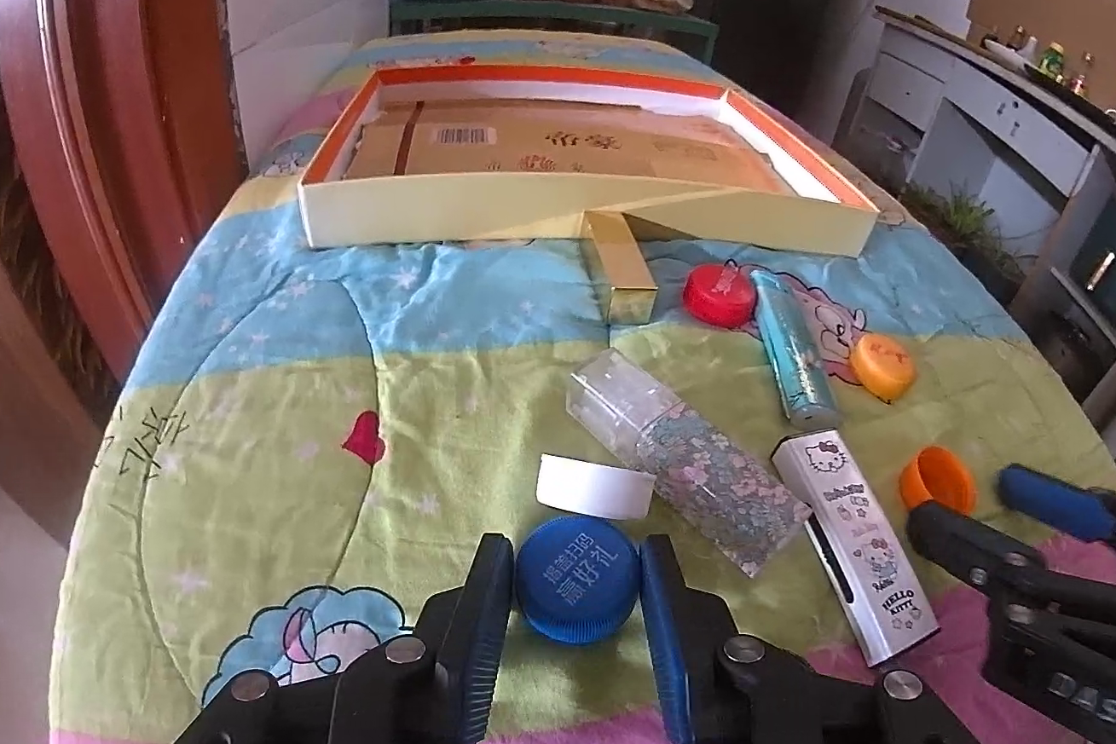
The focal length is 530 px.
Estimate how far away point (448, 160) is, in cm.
27.2
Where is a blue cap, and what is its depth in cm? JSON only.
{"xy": [577, 576], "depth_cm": 11.4}
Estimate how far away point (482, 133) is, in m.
0.299
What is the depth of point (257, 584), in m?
0.116
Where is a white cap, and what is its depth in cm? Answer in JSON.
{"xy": [568, 484], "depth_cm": 12.9}
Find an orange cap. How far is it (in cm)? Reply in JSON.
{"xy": [937, 476], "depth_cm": 16.4}
